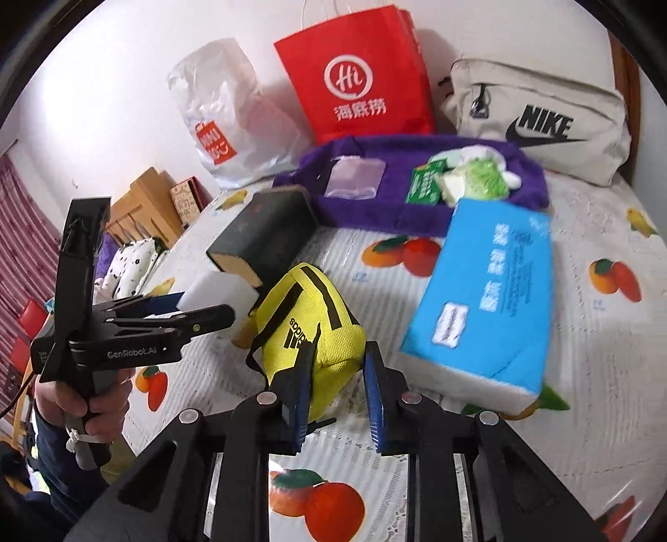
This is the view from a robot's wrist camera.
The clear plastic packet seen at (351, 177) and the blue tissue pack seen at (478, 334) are 32 centimetres apart.
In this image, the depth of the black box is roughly 25 centimetres.
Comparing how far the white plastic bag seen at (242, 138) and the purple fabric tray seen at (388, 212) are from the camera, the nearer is the purple fabric tray.
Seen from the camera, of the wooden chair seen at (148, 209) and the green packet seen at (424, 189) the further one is the wooden chair.
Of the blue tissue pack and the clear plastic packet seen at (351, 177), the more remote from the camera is the clear plastic packet.
